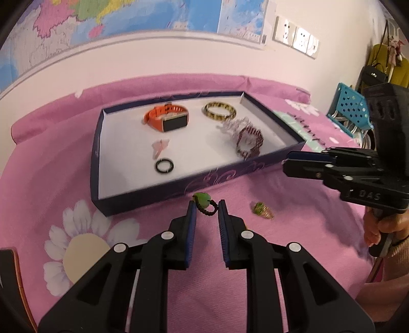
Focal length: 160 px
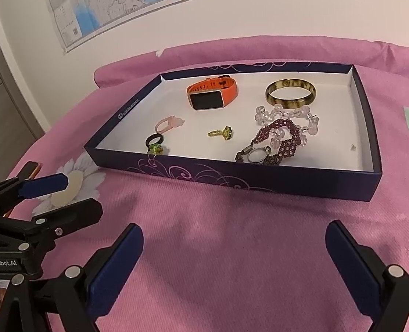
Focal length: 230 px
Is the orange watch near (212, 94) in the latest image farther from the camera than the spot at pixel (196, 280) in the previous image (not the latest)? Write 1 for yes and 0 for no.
1

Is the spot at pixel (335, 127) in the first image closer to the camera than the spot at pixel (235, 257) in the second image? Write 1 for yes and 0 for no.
0

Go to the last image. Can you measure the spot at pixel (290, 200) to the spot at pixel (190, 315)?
4.2 in

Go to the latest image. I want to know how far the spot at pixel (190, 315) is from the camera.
4.6 in

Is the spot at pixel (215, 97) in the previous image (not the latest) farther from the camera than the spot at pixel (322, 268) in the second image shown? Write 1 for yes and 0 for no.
1

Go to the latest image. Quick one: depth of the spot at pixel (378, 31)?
8.6 in

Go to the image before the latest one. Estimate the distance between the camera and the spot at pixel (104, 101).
10.8 in

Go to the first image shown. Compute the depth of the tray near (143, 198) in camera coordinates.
5.3 in

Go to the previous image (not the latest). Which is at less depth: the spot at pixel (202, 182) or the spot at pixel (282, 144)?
the spot at pixel (202, 182)

